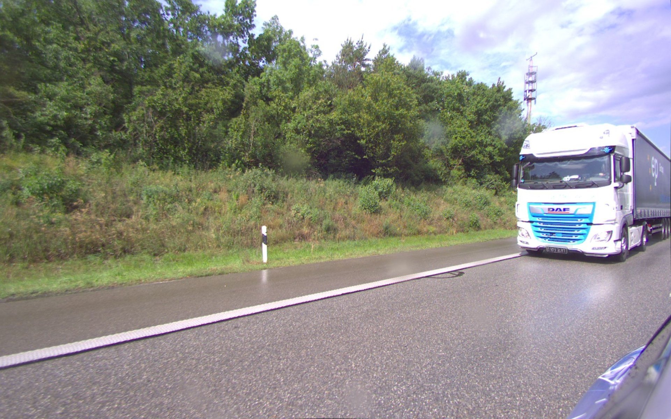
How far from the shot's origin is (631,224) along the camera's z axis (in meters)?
10.3

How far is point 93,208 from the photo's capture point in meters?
10.1

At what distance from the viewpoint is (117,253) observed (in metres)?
9.24

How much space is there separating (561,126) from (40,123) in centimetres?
1762

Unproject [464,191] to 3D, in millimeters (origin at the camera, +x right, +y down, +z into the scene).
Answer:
(10173, -1000, 26384)

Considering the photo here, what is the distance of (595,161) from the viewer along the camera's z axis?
34.2 ft

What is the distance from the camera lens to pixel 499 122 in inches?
1276

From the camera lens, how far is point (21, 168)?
11032 millimetres

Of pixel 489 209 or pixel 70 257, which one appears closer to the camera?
pixel 70 257

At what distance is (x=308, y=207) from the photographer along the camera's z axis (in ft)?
48.1

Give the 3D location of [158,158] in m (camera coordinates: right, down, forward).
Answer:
(-8.95, -2.36, 18.01)

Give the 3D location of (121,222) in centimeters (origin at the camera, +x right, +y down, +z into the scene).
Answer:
(-606, 47, 1006)

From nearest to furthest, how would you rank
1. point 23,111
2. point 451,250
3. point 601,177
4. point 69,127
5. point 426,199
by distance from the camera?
point 601,177 → point 451,250 → point 23,111 → point 69,127 → point 426,199

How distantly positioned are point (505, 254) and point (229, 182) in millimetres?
11337

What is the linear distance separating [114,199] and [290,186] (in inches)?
298

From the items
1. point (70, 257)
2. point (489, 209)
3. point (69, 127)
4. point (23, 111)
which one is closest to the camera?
point (70, 257)

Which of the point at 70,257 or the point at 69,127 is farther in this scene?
the point at 69,127

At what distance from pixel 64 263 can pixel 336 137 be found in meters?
13.9

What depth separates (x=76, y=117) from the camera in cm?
1502

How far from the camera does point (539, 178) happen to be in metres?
10.5

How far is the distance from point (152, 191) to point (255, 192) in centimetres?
408

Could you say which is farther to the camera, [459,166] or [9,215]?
[459,166]

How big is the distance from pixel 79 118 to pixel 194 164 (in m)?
5.06
